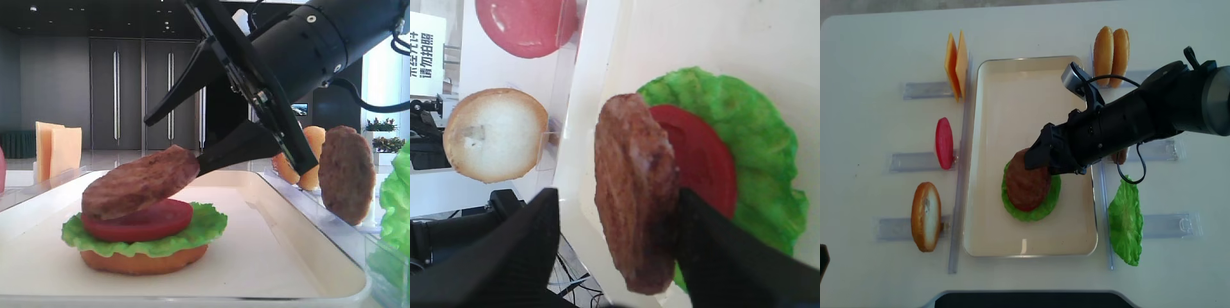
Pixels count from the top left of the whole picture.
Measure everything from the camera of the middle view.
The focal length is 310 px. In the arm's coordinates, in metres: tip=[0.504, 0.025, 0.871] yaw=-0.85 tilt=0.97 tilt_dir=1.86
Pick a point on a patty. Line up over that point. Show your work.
Patty: pixel (634, 192)
Spot straight below the gripper: (621, 207)
Offset right in the image ≈ 0.010 m
Offset up in the image ≈ 0.007 m
Image right, in the arm's axes = (cos(yaw), sin(yaw)) = (cos(-0.85), sin(-0.85)) = (0.660, -0.751)
Image up, in the arm's axes = (-sin(yaw), cos(yaw)) = (0.751, 0.660)
Move = offset right × image right + offset up × image up = 0.010 × (0.660, -0.751) + 0.007 × (0.751, 0.660) = (0.012, -0.003) m
Goal = tip + move = (0.504, 0.025) + (0.012, -0.003) = (0.516, 0.022) m
Distance to move = √(0.012² + (-0.003)²) = 0.012 m
Already lined up (within 0.02 m)? 0.012 < 0.02, so yes
